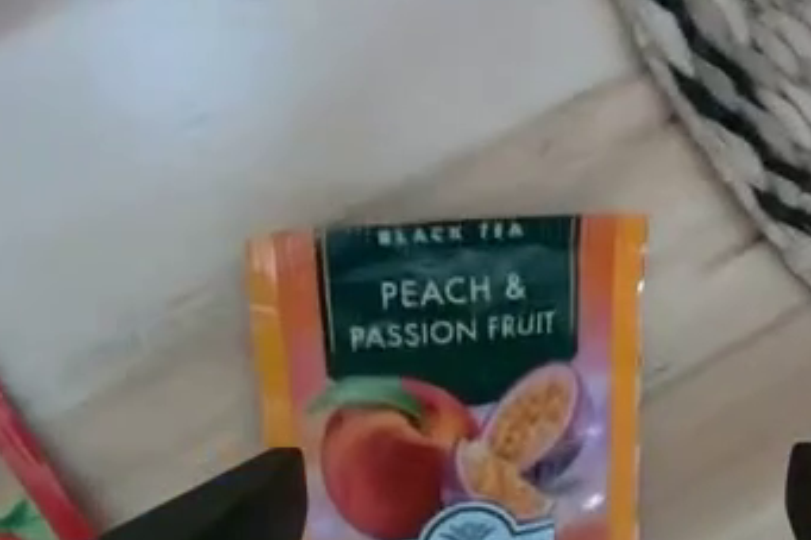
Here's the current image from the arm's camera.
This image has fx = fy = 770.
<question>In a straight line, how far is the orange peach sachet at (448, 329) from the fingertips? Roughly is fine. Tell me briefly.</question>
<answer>About 3 cm.</answer>
